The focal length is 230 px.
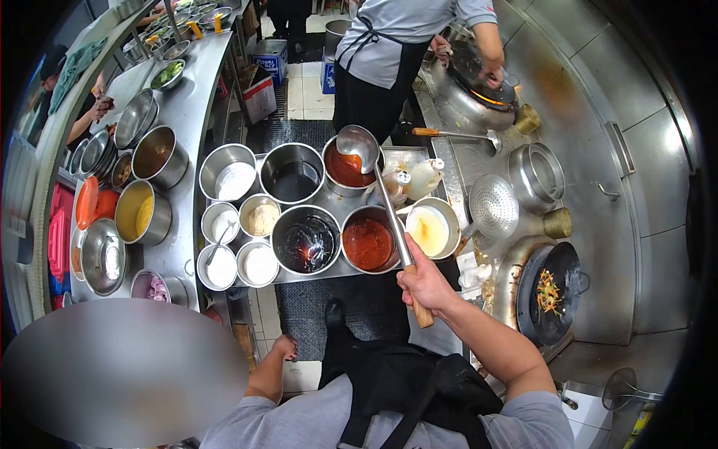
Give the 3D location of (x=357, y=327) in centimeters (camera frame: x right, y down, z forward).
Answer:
(2.1, 63.0, 135.0)

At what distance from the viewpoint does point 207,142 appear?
35.04 inches

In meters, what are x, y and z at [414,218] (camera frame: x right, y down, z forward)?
(0.183, -0.027, 0.682)

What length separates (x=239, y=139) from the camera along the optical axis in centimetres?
127.0

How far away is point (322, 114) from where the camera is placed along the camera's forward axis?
1617 mm

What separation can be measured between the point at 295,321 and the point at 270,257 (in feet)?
2.87

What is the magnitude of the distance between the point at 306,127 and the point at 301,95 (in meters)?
0.35

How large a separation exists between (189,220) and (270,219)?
0.25m

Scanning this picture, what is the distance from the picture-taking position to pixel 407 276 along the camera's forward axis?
0.37 metres

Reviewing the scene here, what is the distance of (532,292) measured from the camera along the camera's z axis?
2.261 feet

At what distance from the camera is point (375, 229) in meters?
0.68

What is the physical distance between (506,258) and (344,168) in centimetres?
76.1

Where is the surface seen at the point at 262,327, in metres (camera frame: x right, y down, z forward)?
(-0.586, 0.641, 1.289)

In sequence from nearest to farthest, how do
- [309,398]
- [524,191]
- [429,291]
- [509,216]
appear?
[309,398] → [429,291] → [509,216] → [524,191]

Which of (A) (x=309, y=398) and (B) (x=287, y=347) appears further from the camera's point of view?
(B) (x=287, y=347)

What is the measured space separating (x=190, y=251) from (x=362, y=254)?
0.50 metres

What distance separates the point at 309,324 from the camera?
4.390 ft

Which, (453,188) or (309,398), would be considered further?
(453,188)

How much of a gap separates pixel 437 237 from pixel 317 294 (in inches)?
36.97

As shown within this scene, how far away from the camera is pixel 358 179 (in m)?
0.65

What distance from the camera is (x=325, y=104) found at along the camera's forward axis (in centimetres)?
167.5

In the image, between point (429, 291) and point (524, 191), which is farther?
point (524, 191)

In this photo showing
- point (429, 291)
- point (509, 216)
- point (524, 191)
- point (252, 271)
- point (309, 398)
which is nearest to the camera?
point (309, 398)
